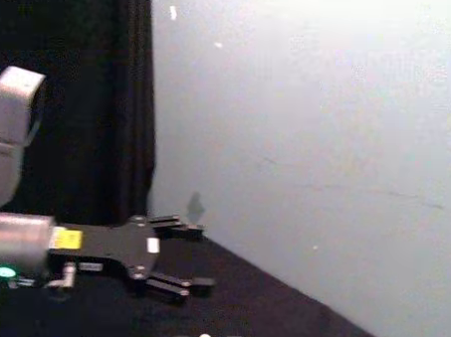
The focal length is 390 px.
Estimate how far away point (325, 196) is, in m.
0.546
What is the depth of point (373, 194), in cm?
48.0
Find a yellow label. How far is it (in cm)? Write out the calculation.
Position in the image: (67, 239)
Endpoints: (55, 239), (82, 239)
Span in pixels = 82 - 55 = 27 px
Physical span ≈ 2.3 cm
Depth = focal length * physical span / span in pixels = 390 * 2.3 / 27 = 33.2 cm
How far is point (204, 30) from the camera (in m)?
0.746
